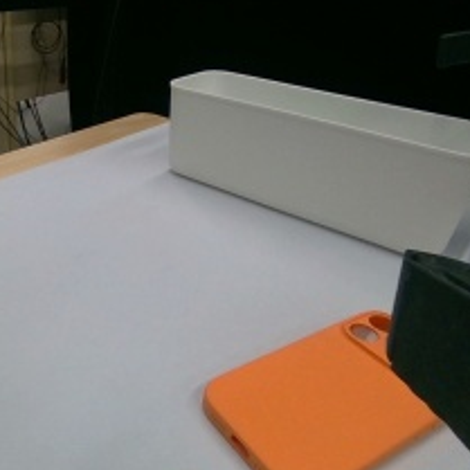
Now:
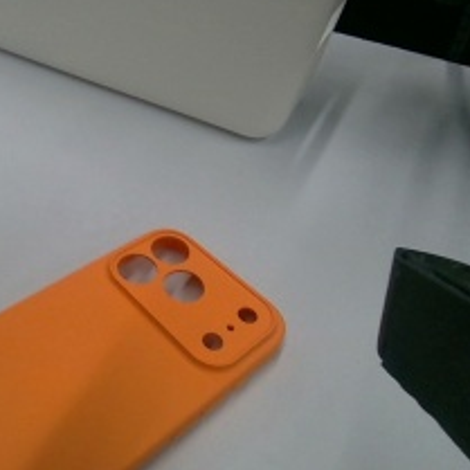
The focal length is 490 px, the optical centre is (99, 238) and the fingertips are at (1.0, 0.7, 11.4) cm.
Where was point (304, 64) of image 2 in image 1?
[461, 207]
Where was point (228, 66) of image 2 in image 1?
[401, 205]
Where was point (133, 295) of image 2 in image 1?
[369, 349]
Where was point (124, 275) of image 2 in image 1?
[358, 336]
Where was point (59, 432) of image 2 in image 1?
[340, 422]
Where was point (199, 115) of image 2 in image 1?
[373, 239]
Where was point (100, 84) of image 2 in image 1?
[291, 213]
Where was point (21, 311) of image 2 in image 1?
[293, 350]
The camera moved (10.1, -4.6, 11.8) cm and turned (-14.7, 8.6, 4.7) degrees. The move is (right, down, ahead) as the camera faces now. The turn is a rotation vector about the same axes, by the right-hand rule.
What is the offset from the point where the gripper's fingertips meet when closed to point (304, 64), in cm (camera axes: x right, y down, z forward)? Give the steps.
Same point in image 1: (461, 207)
Lens distortion: too large to triangulate
Depth by eye: about 26.0 cm
Right of the camera: about 11.0 cm
Down from the camera: about -9.4 cm
From the fingertips = (right, down, depth) - fingertips = (11.0, -9.4, 26.0) - (1.0, 0.7, 11.4) = (10.0, -10.1, 14.6) cm
Would the fingertips close on that exact spot? no
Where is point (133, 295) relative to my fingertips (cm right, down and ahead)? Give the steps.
Same point in image 1: (369, 349)
Lens distortion: small
Corrected for the turn = (369, 349) rotated by (14.7, -8.6, -4.7) degrees = (278, 201)
Disparity in x = 278 - 133 = 145 px
Pixels from centre = 278 - 99 = 179 px
Depth = (focal length * move right - pixels from centre * move ahead) / disparity = (490 * 10.1 - 179 * 11.8) / 145 = (4949 - 2112.2) / 145 = 2836.8 / 145 = 19.6 cm
Right of the camera = (x - centre x) * depth / focal length = (133 - 99) * 19.6 / 490 = 1.4 cm
Down from the camera = (y - centre y) * depth / focal length = (295 - 238) * 19.6 / 490 = 2.3 cm
From the fingertips = (right, down, depth) - fingertips = (1.4, 2.3, 19.6) - (1.0, 0.7, 11.4) = (0.4, 1.6, 8.2) cm
Would the fingertips close on that exact spot? no
